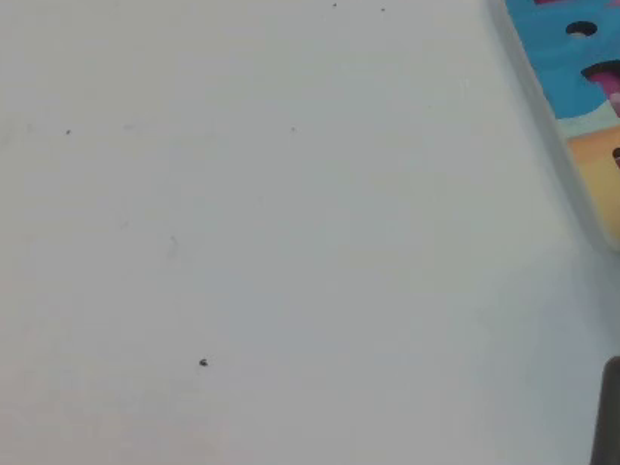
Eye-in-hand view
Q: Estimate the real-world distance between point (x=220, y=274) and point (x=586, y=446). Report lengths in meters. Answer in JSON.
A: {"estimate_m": 0.135}
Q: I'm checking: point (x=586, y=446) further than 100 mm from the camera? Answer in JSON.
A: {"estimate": true}
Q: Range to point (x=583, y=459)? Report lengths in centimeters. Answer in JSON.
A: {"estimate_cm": 24.4}
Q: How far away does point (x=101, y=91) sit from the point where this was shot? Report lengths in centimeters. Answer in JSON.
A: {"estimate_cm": 42.0}
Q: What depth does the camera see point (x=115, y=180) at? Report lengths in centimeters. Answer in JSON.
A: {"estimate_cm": 36.9}
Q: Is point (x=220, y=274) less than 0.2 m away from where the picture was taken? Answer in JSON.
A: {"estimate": false}
